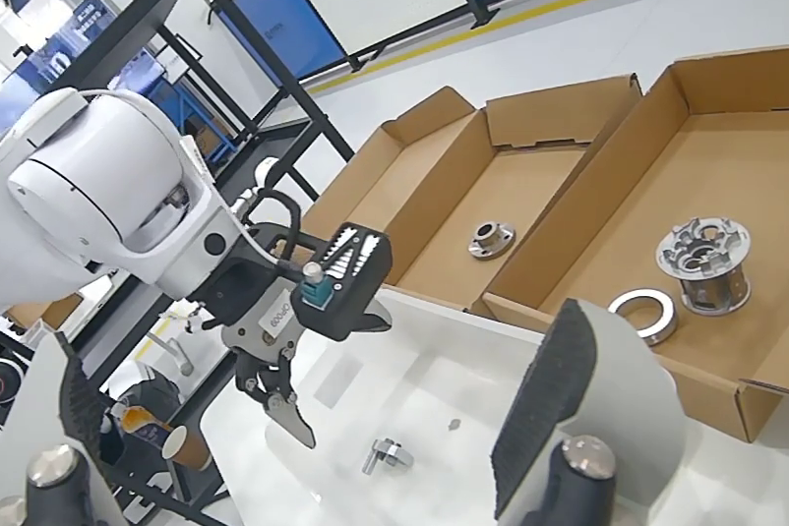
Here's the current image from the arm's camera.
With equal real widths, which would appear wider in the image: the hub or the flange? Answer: The hub.
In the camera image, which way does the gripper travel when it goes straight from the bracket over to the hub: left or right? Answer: Right.
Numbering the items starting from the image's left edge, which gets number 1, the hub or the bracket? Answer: The bracket.
